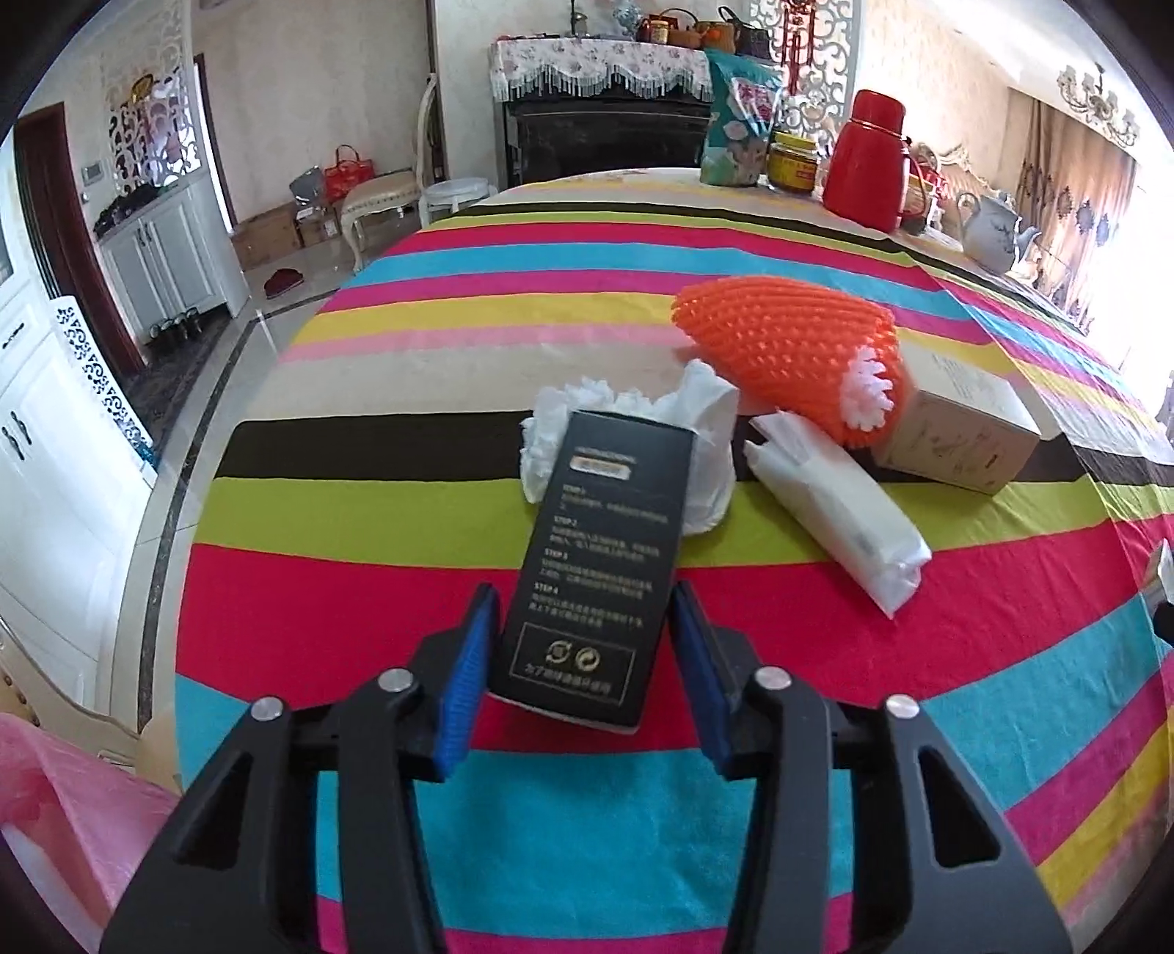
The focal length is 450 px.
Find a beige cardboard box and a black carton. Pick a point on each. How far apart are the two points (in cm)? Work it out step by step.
Beige cardboard box: at (960, 432), depth ≈ 16.8 cm
Black carton: at (593, 565), depth ≈ 11.4 cm
Difference in the image plane ≈ 19.2 cm
Depth difference = 16.8 - 11.4 = 5.4 cm
Straight-line distance = √(difference in the image plane² + depth difference²) = √(19.2² + 5.4²) = 19.9 cm
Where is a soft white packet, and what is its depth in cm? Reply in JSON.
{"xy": [843, 521], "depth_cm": 15.3}
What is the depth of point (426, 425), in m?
0.216
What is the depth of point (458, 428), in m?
0.214
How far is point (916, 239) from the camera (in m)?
0.526
